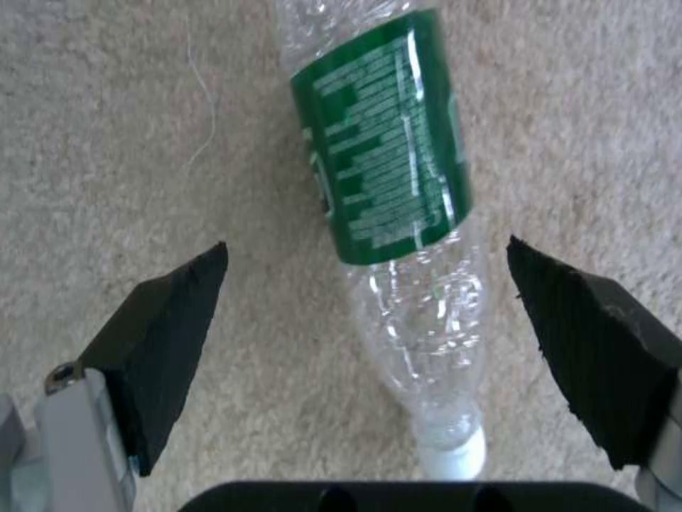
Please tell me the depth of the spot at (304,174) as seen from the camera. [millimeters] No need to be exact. 148 mm from the camera.
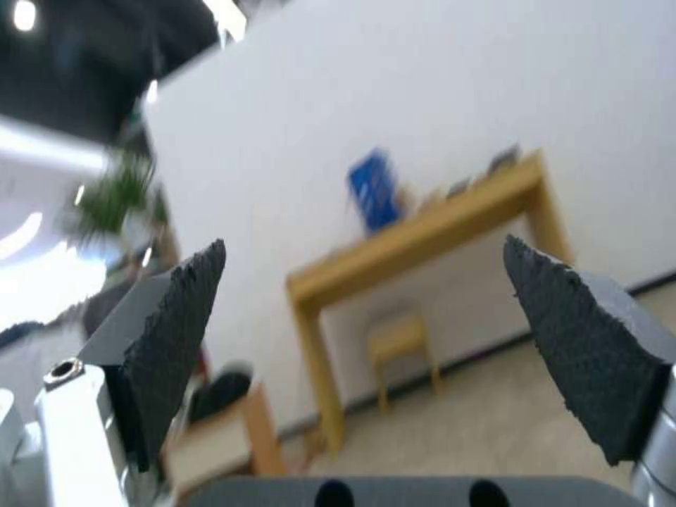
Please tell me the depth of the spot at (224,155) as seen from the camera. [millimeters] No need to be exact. 2432 mm from the camera.
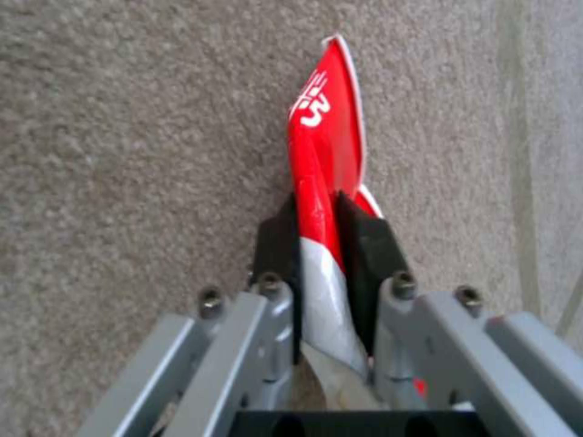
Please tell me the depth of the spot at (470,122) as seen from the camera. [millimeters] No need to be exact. 207 mm from the camera.
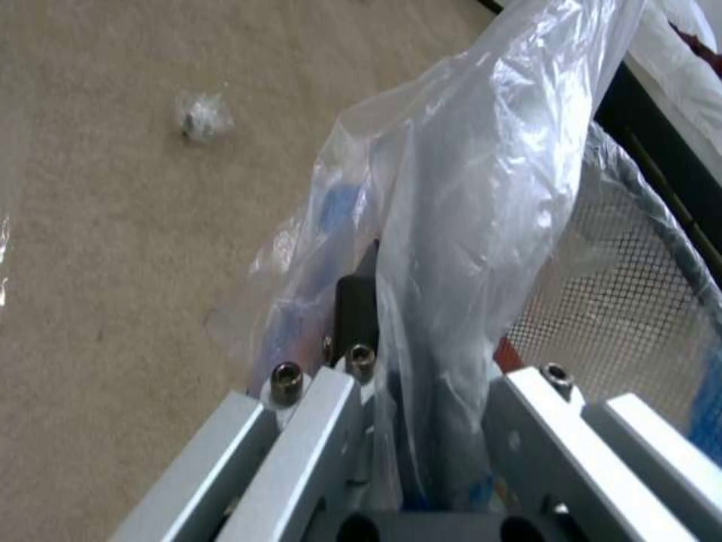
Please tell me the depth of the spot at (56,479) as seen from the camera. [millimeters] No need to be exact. 387 mm from the camera.
